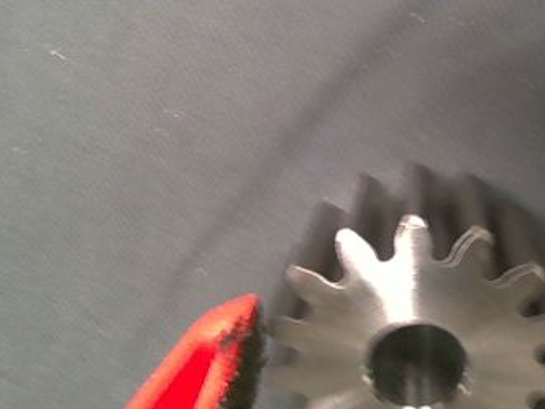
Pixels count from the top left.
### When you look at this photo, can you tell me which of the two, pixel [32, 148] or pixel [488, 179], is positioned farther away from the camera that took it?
That's pixel [32, 148].

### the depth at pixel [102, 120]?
It's roughly 5.2 inches from the lens.

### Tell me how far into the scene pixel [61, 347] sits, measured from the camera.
Looks like 6.2 inches.

